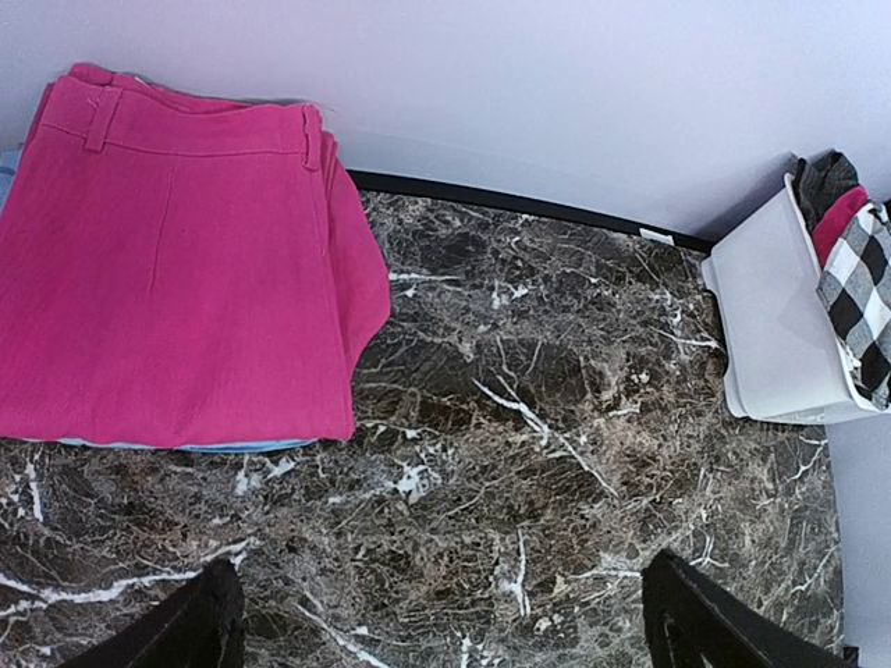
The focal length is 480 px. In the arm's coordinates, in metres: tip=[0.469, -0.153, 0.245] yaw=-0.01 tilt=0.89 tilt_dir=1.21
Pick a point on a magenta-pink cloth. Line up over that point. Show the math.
Magenta-pink cloth: pixel (196, 285)
Going straight down, the gripper lands at: (305, 544)
Gap right in the image ≈ -0.083 m
Gap up in the image ≈ 0.140 m
Image right, in the arm's axes = (cos(yaw), sin(yaw)) = (cos(-0.01), sin(-0.01)) = (1.000, -0.010)
Image up, in the arm's axes = (-sin(yaw), cos(yaw)) = (0.010, 1.000)
Move = gap right × image right + gap up × image up = -0.083 × (1.000, -0.010) + 0.140 × (0.010, 1.000) = (-0.082, 0.141) m
Target = tip + move = (0.469, -0.153) + (-0.082, 0.141) = (0.387, -0.012) m
Distance to move = √((-0.082)² + 0.141²) = 0.163 m
Lined up to begin with (within 0.02 m)? 0.163 ≥ 0.02, so no
